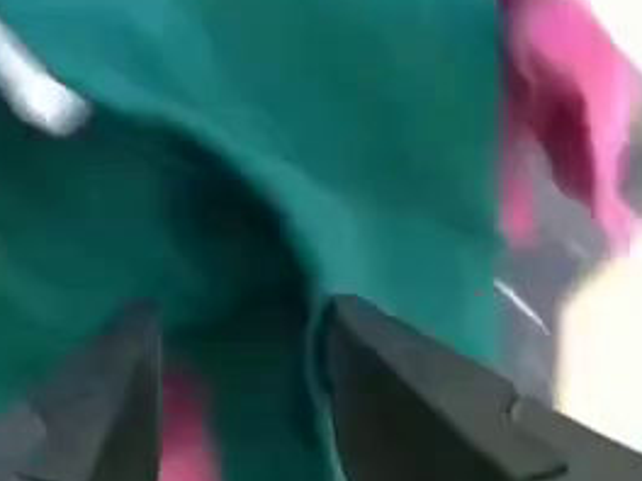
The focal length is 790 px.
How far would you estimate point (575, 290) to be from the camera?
32.2cm

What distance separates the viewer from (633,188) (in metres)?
0.312

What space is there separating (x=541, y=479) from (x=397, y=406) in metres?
0.020

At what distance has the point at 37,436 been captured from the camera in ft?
0.211

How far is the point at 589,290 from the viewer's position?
0.325m

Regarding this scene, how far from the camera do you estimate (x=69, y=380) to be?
3.00 inches

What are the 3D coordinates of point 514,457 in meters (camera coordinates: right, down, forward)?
(0.015, 0.017, 0.067)

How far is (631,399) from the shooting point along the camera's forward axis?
35.8 centimetres

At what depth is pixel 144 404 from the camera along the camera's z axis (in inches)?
3.30

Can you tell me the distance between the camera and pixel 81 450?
6.3 cm

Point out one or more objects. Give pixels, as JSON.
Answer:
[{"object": "magenta towel", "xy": [553, 69]}, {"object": "dark green towel", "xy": [188, 117]}]

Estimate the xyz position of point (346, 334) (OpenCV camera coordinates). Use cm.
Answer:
(0.3, 1.1, 9.6)
